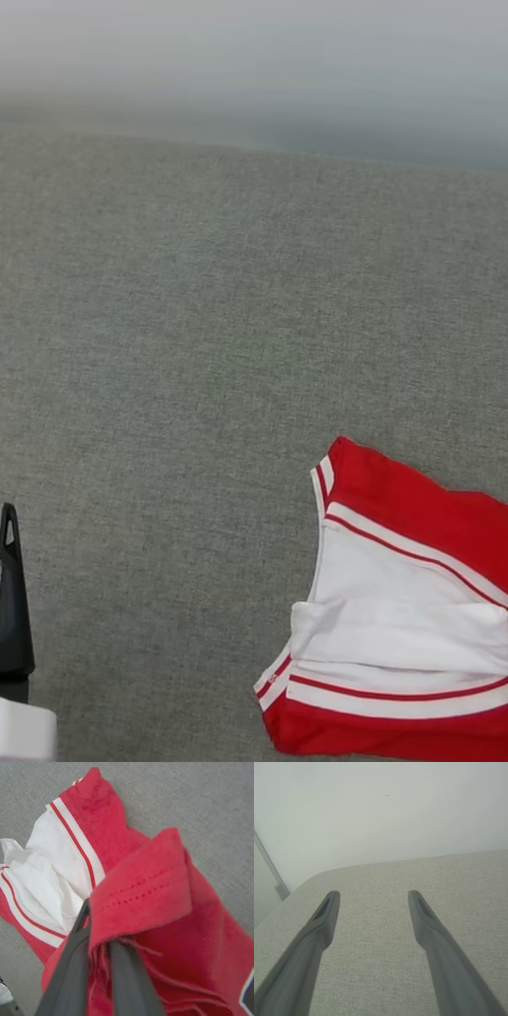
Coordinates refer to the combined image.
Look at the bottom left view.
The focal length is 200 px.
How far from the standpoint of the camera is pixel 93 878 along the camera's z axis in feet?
0.598

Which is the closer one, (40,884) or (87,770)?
(40,884)

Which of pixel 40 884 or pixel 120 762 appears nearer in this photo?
pixel 40 884

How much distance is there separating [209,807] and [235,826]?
0.030 meters

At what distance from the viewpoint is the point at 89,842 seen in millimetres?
187

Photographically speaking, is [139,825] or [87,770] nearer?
[139,825]

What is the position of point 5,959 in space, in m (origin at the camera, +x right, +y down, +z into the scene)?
(-0.143, 0.083, 0.209)

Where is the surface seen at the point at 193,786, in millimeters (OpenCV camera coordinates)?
(64, -101, 204)

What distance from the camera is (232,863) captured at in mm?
180

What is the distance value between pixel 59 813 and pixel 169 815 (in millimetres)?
107

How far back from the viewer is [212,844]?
0.610 feet

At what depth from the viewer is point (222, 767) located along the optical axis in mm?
207

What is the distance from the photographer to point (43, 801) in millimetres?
225

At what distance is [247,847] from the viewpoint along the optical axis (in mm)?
182

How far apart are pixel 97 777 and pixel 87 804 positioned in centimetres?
2.9

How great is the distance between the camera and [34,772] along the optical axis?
23.8 cm

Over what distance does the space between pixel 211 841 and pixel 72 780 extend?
0.167 m
